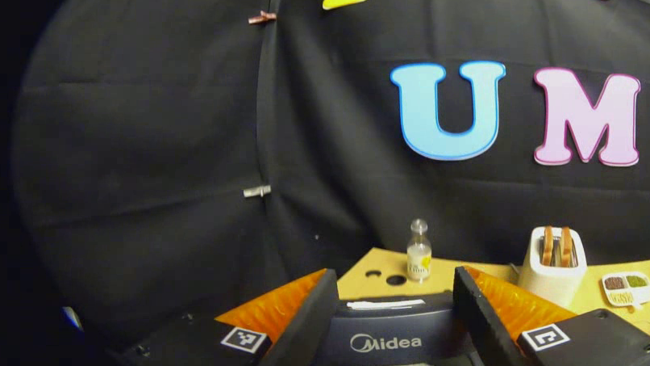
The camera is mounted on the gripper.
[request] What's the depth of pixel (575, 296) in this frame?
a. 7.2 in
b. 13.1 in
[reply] b. 13.1 in
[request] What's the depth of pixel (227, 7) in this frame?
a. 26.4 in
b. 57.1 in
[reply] a. 26.4 in
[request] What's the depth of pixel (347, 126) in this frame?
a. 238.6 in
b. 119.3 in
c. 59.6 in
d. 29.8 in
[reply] d. 29.8 in
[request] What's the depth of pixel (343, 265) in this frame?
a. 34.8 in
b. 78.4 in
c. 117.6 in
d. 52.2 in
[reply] a. 34.8 in
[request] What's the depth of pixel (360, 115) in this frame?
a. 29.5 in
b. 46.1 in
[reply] a. 29.5 in
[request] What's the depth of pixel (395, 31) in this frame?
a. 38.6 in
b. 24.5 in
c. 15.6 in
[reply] b. 24.5 in
